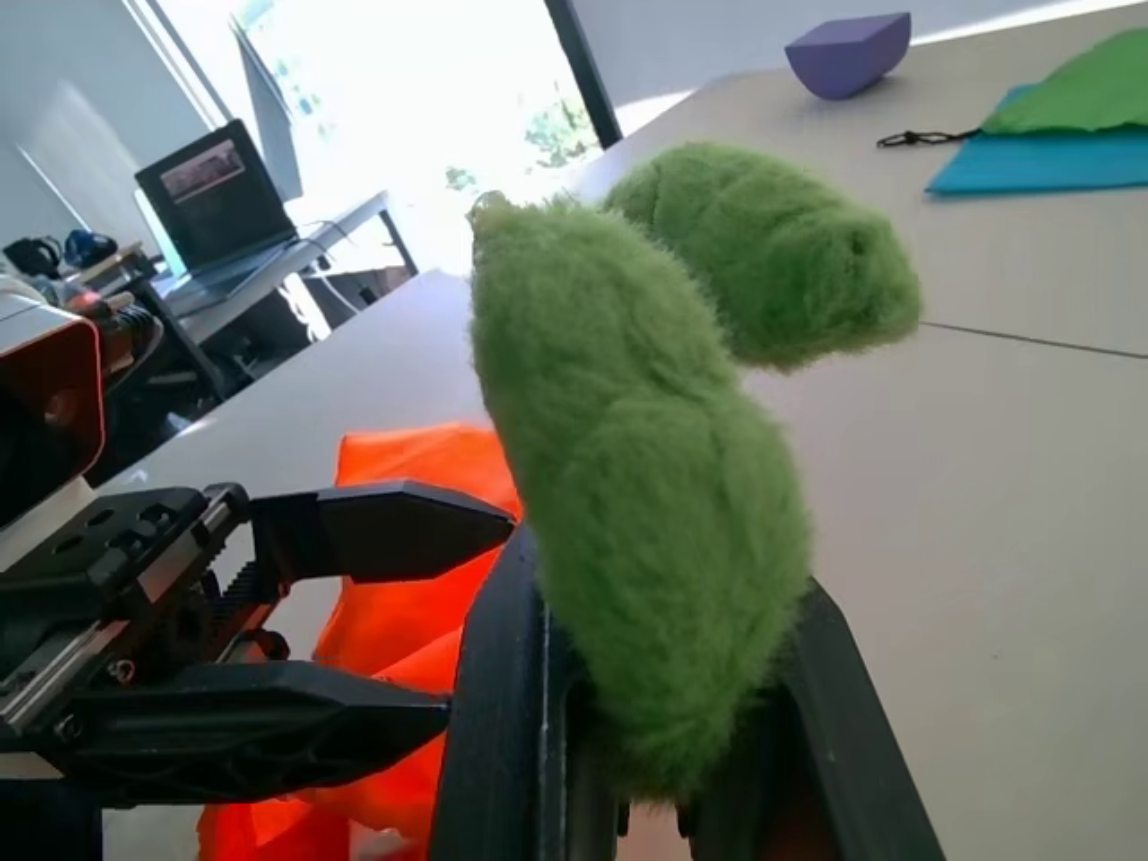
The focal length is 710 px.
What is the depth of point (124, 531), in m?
0.154
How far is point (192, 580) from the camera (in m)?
0.163
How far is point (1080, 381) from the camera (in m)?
0.254
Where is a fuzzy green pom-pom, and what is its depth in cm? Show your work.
Pixel: (808, 277)
Opposite edges: (687, 145), (864, 348)
Size in the image = sqrt((864 - 687)^2 + (348 - 145)^2) = 269 px
Real size ≈ 2.8 cm
Depth = focal length * real size / size in the image = 710 * 2.8 / 269 = 7.4 cm
